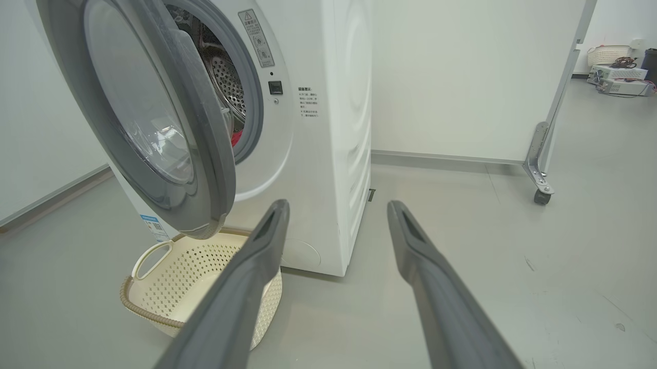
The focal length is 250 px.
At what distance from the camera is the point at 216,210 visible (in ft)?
1.089

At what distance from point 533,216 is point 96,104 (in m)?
1.105

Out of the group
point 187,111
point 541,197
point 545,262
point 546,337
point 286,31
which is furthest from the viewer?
point 541,197

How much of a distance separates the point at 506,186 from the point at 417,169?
314 mm

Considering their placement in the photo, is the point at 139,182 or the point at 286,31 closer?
the point at 286,31

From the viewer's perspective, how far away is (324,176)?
17.47 inches

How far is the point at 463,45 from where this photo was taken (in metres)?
0.761

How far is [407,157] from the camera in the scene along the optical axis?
1069 millimetres

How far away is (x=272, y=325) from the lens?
0.528 metres

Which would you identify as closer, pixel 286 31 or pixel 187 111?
pixel 187 111

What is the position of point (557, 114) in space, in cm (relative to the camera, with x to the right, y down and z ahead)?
(74.7, -29.7, 79.4)

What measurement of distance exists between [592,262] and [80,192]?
1763 millimetres

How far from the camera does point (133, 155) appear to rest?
519 millimetres

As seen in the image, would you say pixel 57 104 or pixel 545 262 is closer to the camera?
pixel 545 262

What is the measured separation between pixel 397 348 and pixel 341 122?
16.67 inches

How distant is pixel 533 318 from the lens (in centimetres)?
47.6

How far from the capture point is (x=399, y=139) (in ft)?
3.129

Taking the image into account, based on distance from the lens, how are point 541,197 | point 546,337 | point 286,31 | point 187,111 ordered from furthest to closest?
1. point 541,197
2. point 546,337
3. point 286,31
4. point 187,111

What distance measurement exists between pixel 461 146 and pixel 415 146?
160mm

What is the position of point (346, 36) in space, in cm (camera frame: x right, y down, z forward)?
(2.9, -28.0, 41.0)

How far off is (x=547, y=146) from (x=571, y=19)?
37.7cm

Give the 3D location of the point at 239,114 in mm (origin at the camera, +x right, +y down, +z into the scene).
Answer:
(-166, -170, 468)

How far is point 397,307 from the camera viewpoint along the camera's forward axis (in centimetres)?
53.0
